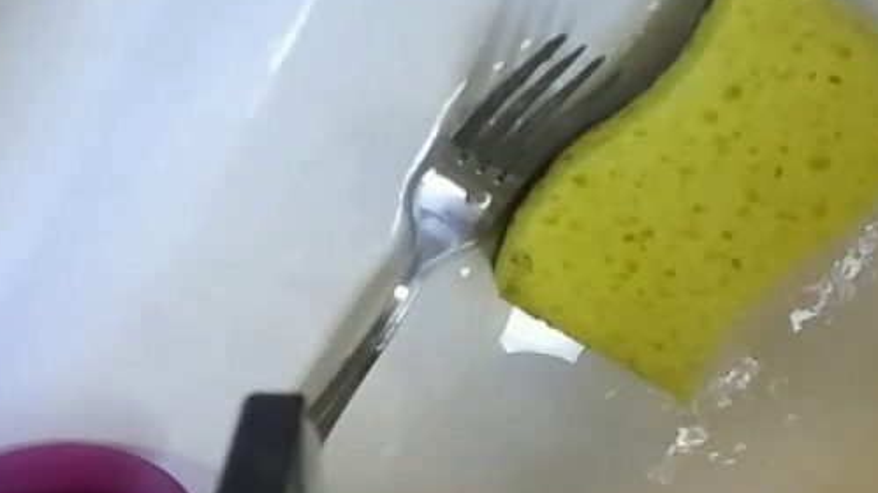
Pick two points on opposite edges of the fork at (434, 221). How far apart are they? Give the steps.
Actual size ≈ 12.5 cm
Opposite edges: (308, 373), (583, 44)
Size in pixels = sqrt((583 - 308)^2 + (373 - 44)^2) = 429 px
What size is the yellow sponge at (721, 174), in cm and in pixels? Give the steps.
Actual size ≈ 11.4 cm
Opposite edges: (585, 344), (854, 11)
Size in pixels = sqrt((854 - 585)^2 + (344 - 11)^2) = 428 px
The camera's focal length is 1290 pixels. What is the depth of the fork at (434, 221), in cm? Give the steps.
Distance from the camera = focal length * actual size / size in pixels = 1290 * 12.5 / 429 = 37.6 cm
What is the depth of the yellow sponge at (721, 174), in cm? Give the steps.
Distance from the camera = focal length * actual size / size in pixels = 1290 * 11.4 / 428 = 34.4 cm
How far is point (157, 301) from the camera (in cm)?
37.4
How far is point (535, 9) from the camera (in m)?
0.35
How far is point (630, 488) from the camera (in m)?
0.42
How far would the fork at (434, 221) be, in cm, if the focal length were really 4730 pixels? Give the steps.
Distance from the camera = focal length * actual size / size in pixels = 4730 * 12.5 / 429 = 137.8 cm
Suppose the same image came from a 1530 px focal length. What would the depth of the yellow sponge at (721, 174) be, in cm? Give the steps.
Distance from the camera = focal length * actual size / size in pixels = 1530 * 11.4 / 428 = 40.8 cm
